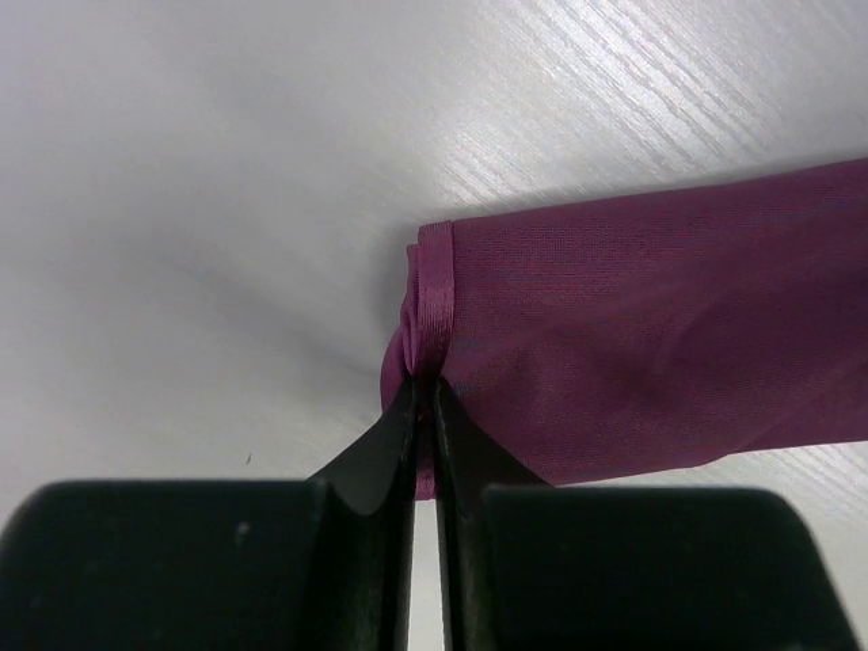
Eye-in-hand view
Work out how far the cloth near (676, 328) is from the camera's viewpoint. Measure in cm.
14.4
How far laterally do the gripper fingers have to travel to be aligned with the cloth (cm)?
right: 6.9
